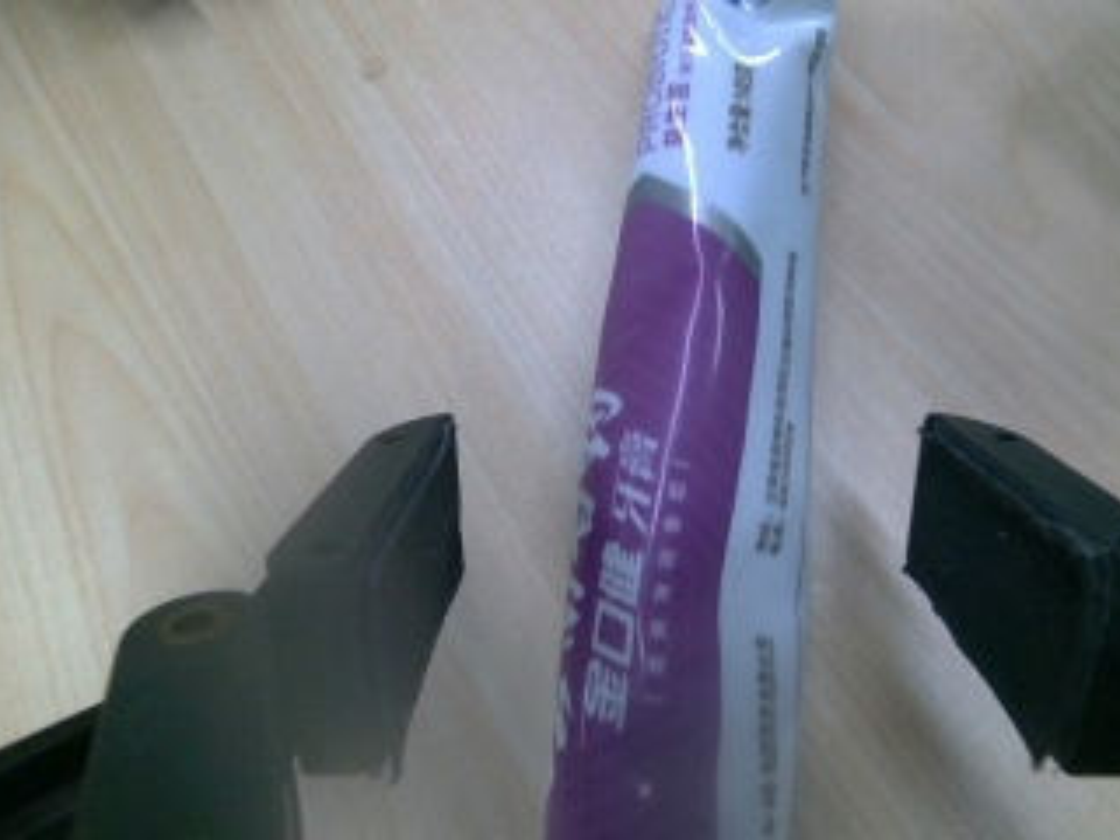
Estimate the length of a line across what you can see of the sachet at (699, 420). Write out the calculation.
True span ≈ 3.3 cm
Endpoints: (591, 414), (811, 427)
Span in the image = sqrt((811 - 591)^2 + (427 - 414)^2) = 220 px
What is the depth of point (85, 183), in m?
0.159
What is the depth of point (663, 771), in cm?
9.1
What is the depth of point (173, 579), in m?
0.131
